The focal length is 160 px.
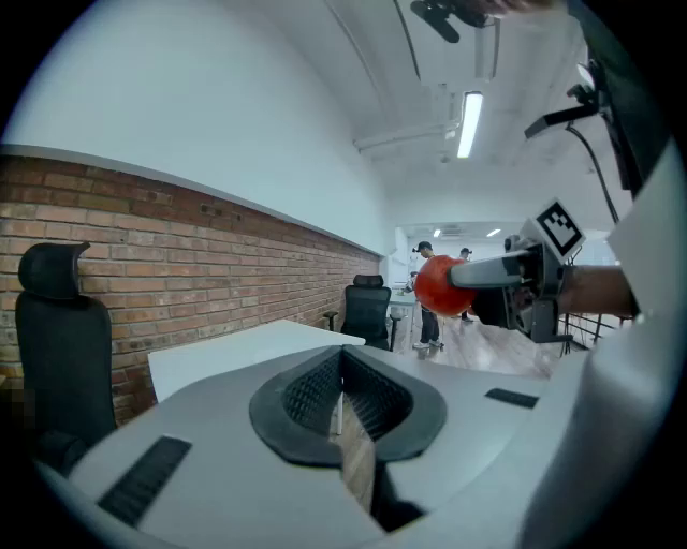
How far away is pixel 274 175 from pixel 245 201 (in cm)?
23.1

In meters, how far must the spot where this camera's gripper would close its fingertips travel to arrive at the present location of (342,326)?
1.582

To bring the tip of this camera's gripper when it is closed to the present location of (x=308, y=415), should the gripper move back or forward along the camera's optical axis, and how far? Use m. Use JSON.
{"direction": "back", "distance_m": 0.040}

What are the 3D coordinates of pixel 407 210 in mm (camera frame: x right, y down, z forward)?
(1362, -1353, 3138)

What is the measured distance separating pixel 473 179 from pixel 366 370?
4.076 m

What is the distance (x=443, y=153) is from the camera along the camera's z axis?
2035 mm

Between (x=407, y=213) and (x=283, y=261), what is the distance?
3008 mm

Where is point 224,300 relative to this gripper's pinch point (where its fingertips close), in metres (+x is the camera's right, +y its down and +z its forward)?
(-0.556, 0.068, 0.546)

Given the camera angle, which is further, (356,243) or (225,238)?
(356,243)

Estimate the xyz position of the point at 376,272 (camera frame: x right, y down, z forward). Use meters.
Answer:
(0.670, -0.040, 3.166)

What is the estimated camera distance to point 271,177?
716 millimetres

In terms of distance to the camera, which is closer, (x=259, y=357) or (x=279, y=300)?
(x=259, y=357)

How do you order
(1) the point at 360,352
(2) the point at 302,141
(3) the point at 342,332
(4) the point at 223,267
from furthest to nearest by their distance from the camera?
1. (3) the point at 342,332
2. (2) the point at 302,141
3. (4) the point at 223,267
4. (1) the point at 360,352

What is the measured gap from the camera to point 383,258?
134.34 inches

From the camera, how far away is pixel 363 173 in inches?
79.31

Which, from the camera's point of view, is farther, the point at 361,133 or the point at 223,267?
the point at 361,133

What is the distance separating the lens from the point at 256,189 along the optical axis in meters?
0.649

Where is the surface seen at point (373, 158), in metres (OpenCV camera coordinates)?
(0.525, -2.010, 2.407)

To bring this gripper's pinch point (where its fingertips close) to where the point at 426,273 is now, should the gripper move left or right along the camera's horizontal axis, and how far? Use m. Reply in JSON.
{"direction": "right", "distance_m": 0.094}

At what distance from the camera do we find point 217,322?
61.8cm

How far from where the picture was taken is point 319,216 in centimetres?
113.2

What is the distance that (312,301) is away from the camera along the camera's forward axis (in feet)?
4.259

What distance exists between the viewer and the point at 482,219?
2.562 meters

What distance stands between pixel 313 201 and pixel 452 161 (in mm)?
2830

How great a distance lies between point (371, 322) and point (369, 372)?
1.557 meters

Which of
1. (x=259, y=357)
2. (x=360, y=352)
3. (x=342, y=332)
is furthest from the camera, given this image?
(x=342, y=332)

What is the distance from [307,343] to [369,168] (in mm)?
2671
